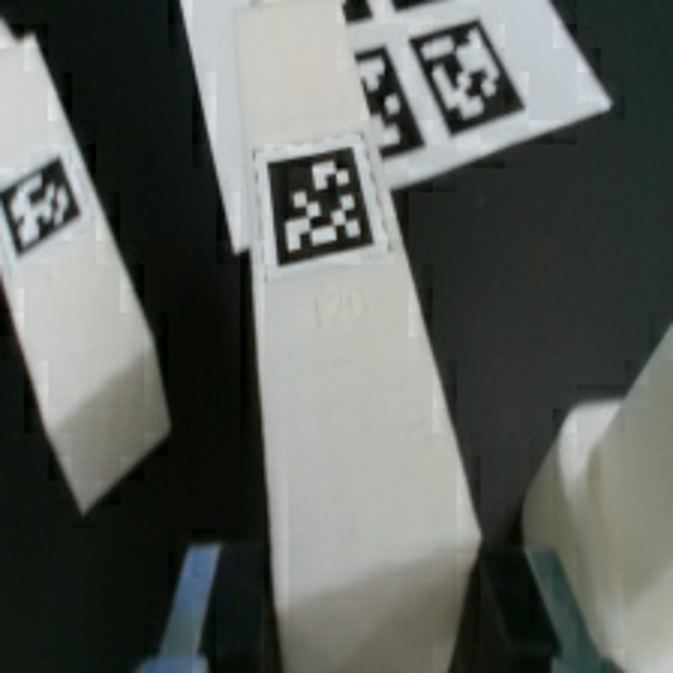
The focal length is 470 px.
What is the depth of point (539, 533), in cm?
15.4
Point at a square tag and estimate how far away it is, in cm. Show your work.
Location: (319, 199)
Edges: (263, 213), (372, 194)
Size in pixels = sqrt((372 - 263)^2 + (213 - 194)^2) = 111 px
Actual size: about 2.4 cm
Depth = focal length * actual size / size in pixels = 470 * 2.4 / 111 = 10.2 cm
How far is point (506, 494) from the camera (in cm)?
17.0
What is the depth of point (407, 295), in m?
0.094
